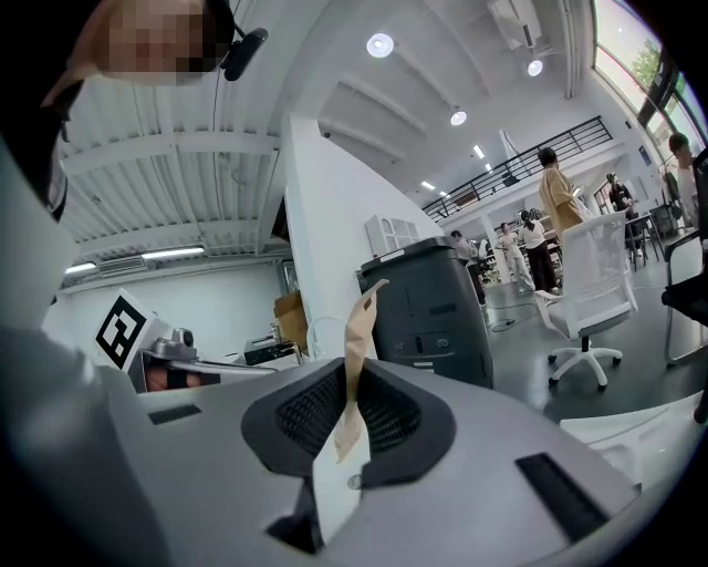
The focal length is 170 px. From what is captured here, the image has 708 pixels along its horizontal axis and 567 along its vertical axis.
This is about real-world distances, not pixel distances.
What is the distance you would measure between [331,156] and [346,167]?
0.309 meters

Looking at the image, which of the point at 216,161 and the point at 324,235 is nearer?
the point at 324,235

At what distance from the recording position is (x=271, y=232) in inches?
111.44

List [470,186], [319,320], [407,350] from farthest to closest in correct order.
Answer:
1. [470,186]
2. [407,350]
3. [319,320]

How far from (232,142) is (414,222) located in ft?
9.344

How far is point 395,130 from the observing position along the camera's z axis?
4.003 meters

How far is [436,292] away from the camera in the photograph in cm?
70.4

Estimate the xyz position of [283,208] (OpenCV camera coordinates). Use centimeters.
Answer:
(-112.0, -111.4, 241.9)

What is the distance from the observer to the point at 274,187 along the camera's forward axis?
181.3cm

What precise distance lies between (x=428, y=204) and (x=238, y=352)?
7339mm

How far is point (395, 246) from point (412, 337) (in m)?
1.635

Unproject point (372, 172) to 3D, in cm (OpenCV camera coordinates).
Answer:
(32.6, -200.5, 282.2)

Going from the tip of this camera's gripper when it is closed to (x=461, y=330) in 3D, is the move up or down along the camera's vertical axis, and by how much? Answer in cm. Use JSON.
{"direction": "down", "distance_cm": 17.1}

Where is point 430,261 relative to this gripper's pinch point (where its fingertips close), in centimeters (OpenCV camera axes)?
(35.0, -13.2, 61.0)

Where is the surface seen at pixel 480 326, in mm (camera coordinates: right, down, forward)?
(592, 220, 667)

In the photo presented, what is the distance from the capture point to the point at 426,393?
6.3cm

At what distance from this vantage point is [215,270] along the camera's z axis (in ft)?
10.713

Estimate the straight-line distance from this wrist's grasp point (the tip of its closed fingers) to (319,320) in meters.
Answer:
0.369

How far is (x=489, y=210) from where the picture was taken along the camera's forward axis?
13.013 ft

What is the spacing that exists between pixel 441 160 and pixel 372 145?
2.248 metres

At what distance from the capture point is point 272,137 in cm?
125.1

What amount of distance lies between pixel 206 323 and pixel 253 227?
2428 mm

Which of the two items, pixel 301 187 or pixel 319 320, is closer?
pixel 319 320

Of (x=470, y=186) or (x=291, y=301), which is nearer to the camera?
(x=291, y=301)

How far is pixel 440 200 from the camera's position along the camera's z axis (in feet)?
16.862

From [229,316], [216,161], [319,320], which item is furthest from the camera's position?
[229,316]

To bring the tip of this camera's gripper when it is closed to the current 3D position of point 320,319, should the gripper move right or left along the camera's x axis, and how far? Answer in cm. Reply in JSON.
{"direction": "left", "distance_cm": 8.9}
